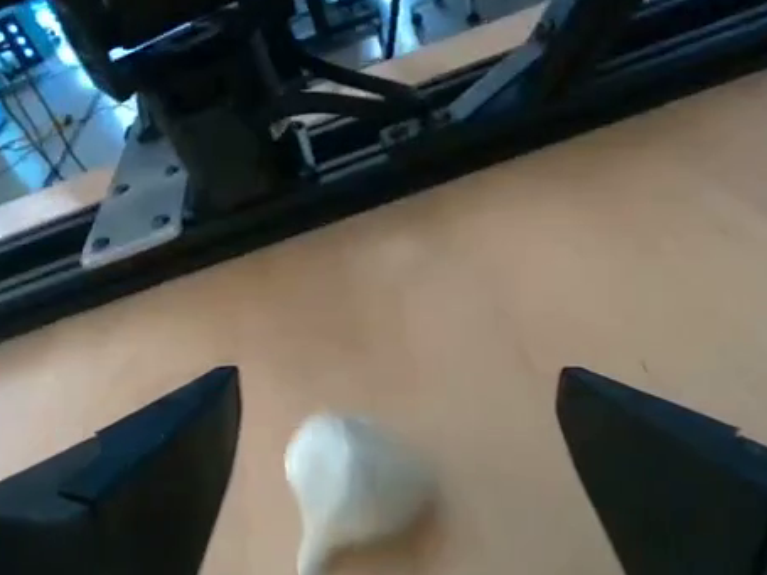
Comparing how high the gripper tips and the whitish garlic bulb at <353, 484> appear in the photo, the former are higher.
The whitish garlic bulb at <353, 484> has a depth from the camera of 4.9 in.
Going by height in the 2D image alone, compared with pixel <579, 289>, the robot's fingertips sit lower.
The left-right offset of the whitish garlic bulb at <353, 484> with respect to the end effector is 0.4 in left.
